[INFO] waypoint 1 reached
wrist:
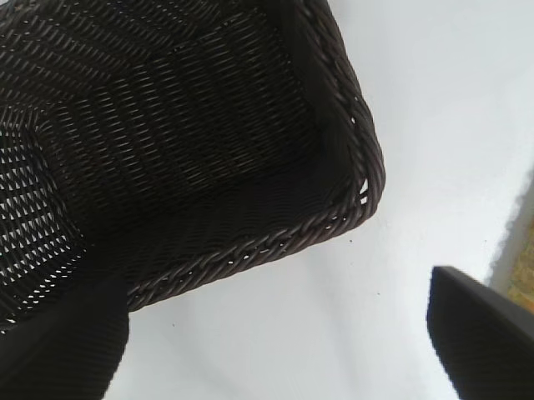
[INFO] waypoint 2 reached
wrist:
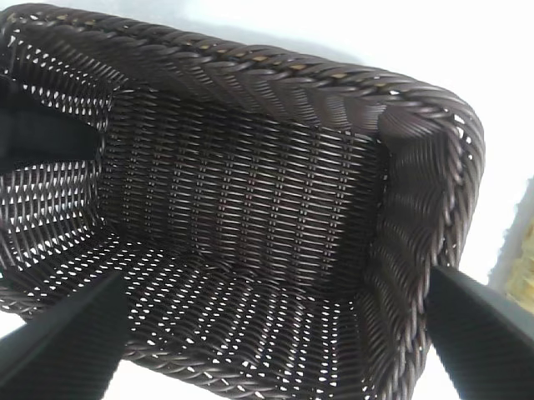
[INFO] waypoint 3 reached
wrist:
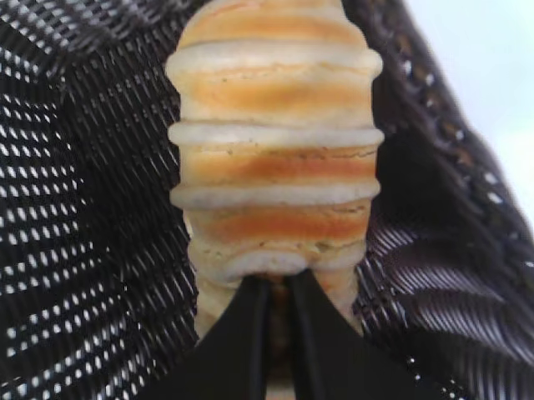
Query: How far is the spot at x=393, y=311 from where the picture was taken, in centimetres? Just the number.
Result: 19.7
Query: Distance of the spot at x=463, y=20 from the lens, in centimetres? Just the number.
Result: 22.0
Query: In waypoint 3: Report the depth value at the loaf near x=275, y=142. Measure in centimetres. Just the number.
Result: 9.9
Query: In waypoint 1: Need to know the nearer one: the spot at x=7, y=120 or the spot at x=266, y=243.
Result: spot at x=266, y=243
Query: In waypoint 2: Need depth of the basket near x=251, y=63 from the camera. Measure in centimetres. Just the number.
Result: 21.4
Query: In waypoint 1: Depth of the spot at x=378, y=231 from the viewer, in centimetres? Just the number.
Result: 30.5
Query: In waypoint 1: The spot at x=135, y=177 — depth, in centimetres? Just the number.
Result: 32.6
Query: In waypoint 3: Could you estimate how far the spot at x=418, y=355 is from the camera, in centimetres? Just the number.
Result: 19.0
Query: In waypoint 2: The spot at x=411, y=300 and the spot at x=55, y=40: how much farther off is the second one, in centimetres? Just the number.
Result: 3.9
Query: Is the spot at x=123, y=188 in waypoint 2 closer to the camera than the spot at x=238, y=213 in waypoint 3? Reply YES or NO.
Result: NO
